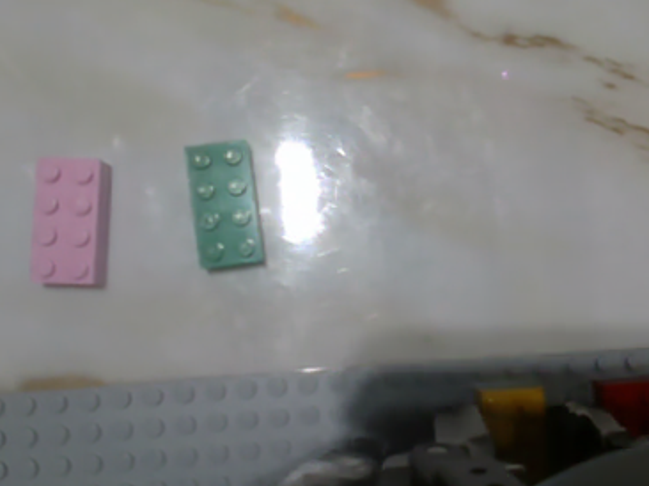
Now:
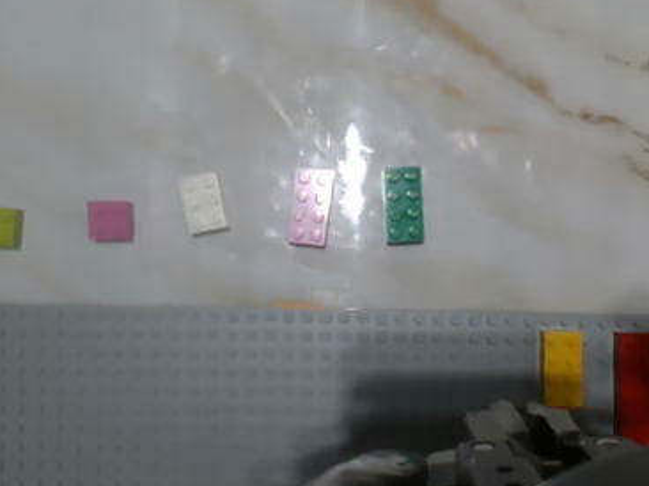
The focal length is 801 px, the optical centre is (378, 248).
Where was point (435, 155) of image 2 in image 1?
[274, 120]
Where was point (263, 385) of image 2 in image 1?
out of view
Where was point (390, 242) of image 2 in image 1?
[208, 267]
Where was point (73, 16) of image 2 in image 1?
out of view
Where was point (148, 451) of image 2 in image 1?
out of view
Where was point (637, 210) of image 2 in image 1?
[605, 181]
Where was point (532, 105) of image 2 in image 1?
[424, 29]
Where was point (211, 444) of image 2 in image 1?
out of view
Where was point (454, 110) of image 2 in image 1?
[299, 47]
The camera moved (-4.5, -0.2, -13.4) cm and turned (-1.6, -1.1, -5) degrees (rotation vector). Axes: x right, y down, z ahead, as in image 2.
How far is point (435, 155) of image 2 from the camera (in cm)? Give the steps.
In image 1: (274, 120)
Lens distortion: small
Without the rotation = (274, 120) rotated by (1.6, 1.1, 5) degrees = (302, 89)
Shift in x = 302 - 435 = -133 px
Pixels from centre = 302 - 378 = -76 px
Depth = (focal length * move right - pixels from centre * move ahead) / shift = (801 * (-4.5) - (-76) * (-13.4)) / (-133) = (-3604.5 - 1018.4) / (-133) = -4622.9 / (-133) = 34.8 cm
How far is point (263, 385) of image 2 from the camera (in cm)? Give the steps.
In image 1: out of view, so can't triangulate
Depth by eye: about 34.1 cm
